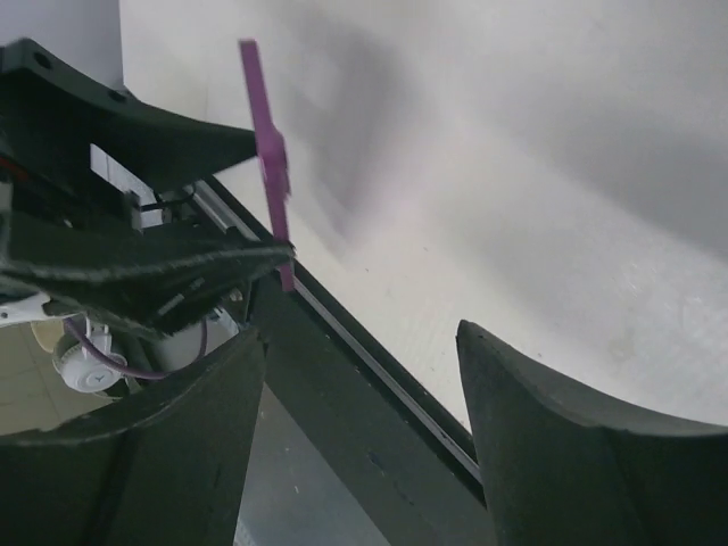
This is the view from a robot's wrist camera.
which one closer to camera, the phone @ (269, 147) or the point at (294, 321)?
the phone @ (269, 147)

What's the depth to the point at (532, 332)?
0.235 m

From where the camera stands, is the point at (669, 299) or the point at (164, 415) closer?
the point at (164, 415)

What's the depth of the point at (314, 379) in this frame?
0.400 m

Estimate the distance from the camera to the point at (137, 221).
0.258 m

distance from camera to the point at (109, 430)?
0.066 m

